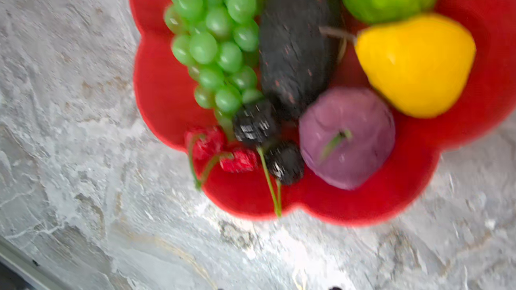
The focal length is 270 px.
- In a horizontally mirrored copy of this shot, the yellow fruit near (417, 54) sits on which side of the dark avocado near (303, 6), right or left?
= left
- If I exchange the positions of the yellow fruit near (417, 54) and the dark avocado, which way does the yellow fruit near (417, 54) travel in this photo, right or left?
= left
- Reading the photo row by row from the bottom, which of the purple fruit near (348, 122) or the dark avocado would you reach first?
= the purple fruit
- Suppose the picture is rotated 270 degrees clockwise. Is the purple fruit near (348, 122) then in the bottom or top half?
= top
